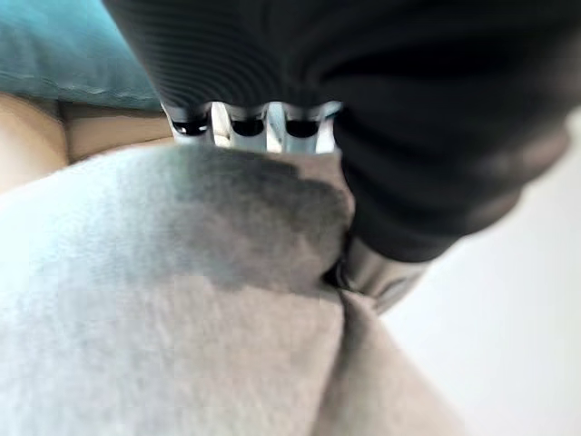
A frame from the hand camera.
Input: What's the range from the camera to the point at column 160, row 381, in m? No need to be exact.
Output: 0.08 m
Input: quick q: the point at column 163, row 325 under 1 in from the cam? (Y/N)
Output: N
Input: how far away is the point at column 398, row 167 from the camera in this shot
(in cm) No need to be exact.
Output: 6 cm
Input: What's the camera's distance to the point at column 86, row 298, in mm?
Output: 89 mm
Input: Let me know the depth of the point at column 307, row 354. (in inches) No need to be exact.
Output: 4 in
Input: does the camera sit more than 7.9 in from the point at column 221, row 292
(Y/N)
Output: N
